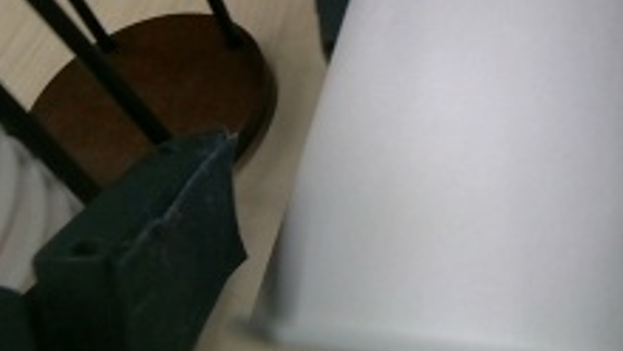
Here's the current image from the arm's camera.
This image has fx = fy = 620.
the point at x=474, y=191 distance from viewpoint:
77 mm.
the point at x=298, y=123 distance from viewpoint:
258 mm.
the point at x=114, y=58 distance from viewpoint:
294 mm.
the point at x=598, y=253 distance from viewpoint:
72 mm.
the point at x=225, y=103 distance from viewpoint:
260 mm.
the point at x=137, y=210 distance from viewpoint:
72 mm.
